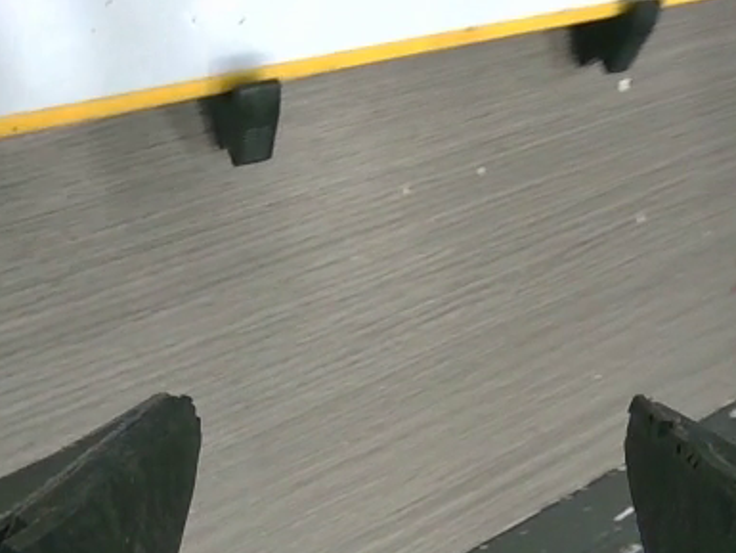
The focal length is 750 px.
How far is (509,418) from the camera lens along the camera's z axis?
1.097 feet

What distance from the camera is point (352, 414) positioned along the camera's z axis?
296 millimetres

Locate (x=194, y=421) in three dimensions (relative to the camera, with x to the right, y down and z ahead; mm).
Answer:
(-34, 29, 149)

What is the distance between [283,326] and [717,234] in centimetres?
23.3

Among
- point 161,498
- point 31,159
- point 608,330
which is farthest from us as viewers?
point 608,330

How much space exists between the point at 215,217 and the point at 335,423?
9.4cm

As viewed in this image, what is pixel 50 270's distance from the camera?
0.237 m

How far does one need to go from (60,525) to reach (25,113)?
0.466ft

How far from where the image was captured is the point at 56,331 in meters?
0.241

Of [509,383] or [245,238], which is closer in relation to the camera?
[245,238]

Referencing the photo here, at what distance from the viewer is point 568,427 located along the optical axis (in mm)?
353

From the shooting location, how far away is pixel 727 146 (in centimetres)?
35.9

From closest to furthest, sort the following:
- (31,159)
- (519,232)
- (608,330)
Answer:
1. (31,159)
2. (519,232)
3. (608,330)

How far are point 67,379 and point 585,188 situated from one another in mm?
219

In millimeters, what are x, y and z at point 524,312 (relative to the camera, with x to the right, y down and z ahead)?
(69, 16, 325)

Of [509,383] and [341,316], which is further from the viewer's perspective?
[509,383]

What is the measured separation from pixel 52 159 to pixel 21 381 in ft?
0.227

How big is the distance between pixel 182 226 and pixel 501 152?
0.128 metres

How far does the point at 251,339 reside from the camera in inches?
10.67

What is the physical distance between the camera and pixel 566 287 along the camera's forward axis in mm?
332

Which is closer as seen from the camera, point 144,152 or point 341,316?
point 144,152

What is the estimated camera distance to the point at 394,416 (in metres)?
0.306

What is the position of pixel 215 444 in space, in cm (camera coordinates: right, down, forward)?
(-5.5, 6.1, 27.3)
